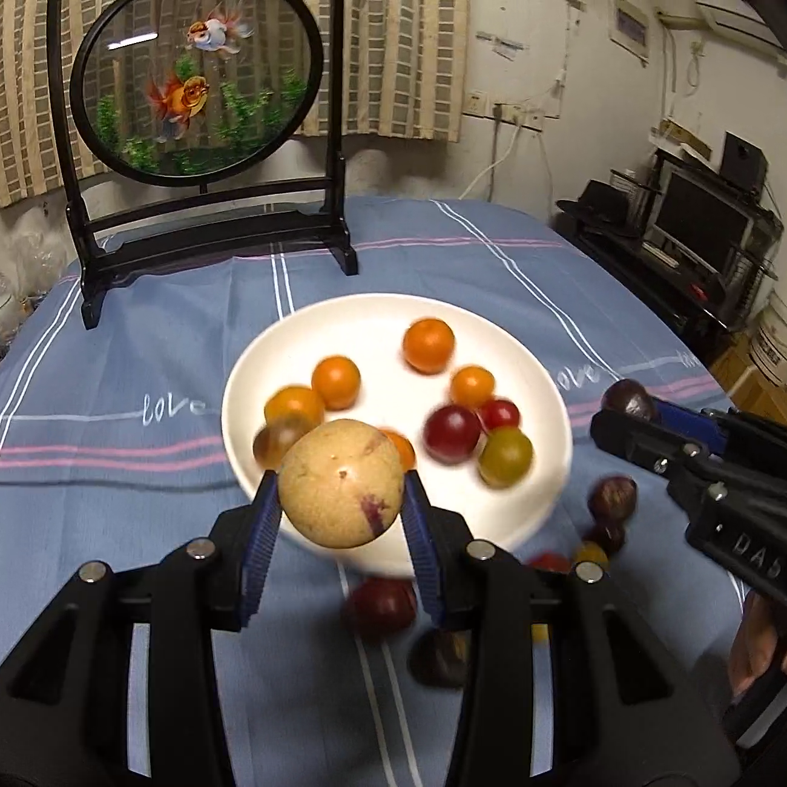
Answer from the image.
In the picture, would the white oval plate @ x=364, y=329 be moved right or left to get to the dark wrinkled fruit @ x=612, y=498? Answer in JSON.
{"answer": "right"}
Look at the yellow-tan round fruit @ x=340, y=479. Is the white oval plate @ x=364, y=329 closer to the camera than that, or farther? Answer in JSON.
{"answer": "farther"}
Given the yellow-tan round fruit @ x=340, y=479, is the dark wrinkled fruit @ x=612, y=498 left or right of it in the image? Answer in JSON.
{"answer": "right"}
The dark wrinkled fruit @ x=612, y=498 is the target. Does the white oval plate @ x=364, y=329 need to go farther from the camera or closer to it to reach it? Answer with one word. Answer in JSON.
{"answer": "closer"}
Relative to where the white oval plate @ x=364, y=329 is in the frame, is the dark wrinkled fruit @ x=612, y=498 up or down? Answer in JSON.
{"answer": "down"}
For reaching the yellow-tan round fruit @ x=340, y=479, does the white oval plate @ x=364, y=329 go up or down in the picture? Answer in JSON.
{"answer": "down"}
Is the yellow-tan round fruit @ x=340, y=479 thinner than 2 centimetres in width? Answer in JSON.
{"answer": false}
